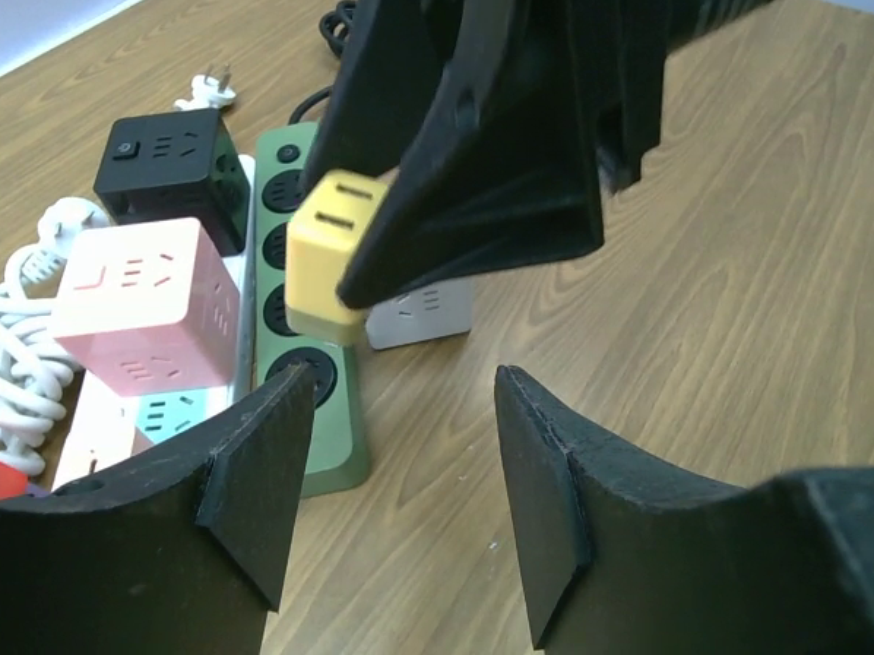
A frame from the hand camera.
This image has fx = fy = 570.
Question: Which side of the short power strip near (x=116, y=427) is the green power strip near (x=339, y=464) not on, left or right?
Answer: left

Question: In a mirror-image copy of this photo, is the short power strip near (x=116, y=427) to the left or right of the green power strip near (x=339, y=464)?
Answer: right

